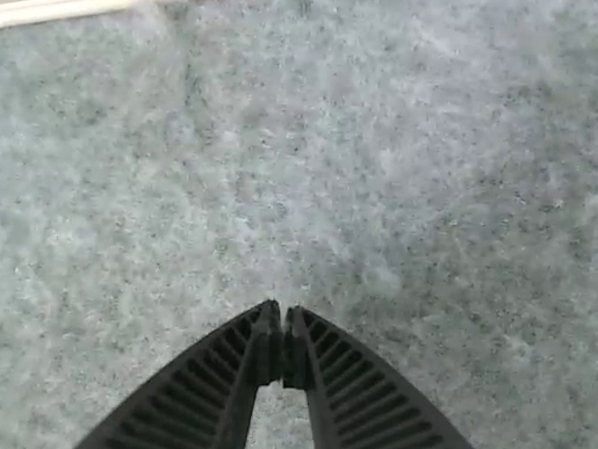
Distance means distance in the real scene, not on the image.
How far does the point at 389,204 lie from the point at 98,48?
0.369ft

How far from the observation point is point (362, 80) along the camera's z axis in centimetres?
17.6

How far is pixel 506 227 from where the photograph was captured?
0.16 meters

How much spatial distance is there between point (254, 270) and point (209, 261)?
15 millimetres

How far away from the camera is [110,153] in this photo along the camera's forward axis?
0.580 feet

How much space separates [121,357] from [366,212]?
0.293ft

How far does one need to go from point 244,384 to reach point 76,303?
8.7cm

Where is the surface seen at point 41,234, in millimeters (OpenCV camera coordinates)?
(-84, 3, 173)

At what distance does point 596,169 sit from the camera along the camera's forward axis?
165 millimetres

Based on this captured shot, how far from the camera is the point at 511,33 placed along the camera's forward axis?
0.570 feet

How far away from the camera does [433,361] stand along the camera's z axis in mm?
159

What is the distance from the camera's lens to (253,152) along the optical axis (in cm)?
17.4

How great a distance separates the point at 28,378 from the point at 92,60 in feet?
0.35

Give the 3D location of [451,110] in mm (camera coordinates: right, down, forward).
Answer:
(50, -37, 172)

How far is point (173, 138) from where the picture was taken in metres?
0.18

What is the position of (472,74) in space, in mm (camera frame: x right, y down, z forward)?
(57, -49, 173)

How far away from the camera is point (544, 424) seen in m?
0.15
